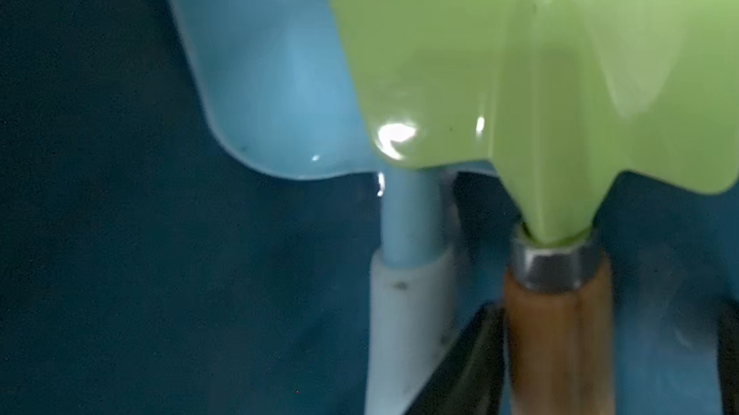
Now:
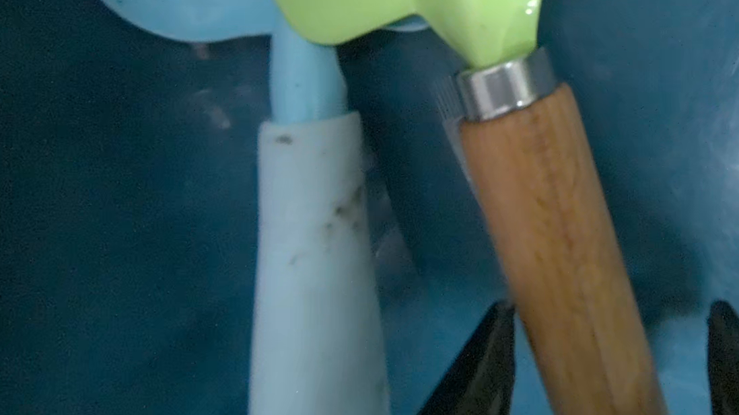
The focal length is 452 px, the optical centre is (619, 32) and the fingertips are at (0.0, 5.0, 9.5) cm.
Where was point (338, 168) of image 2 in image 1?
[439, 305]
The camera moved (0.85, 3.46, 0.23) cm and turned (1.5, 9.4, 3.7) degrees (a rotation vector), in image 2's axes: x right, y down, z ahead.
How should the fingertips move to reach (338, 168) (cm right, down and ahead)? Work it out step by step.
Match in image 1: (439, 305)
Lens distortion: small
Corrected for the turn = (439, 305) rotated by (-1.5, -9.4, -3.7) degrees = (363, 360)
Shift in y = 360 − 168 = 192 px
Pixels from centre = 360 − 32 = 328 px
Depth = (focal length × move down − pixels from centre × move ahead) ÷ shift = (452 × 3.46 − 328 × 0.23) ÷ 192 = (1563.92 − 75.44) ÷ 192 = 1488.48 ÷ 192 = 7.8 cm
Right of the camera = (x − centre x) × depth ÷ focal length = (338 − 619) × 7.8 ÷ 452 = -4.8 cm
Down from the camera = (y − centre y) × depth ÷ focal length = (168 − 32) × 7.8 ÷ 452 = 2.3 cm
From the fingertips = (right, down, depth) − fingertips = (-4.8, 2.3, 7.8) − (0.0, 5.0, 9.5) = (-4.8, -2.7, -1.7) cm
Between the fingers? no
